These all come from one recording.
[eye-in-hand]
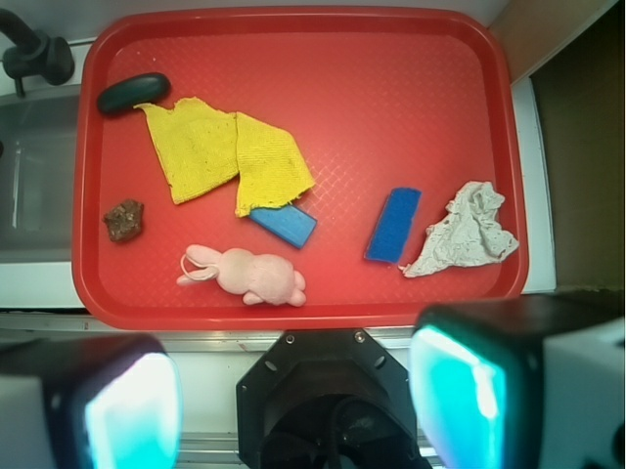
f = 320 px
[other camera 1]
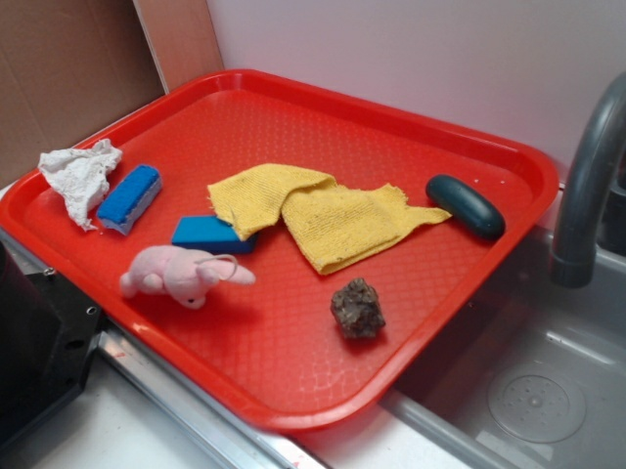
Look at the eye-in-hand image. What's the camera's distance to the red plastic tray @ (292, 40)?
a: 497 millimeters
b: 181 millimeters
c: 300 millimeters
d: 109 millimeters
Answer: c: 300 millimeters
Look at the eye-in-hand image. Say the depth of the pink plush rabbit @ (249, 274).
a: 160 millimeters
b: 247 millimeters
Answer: b: 247 millimeters
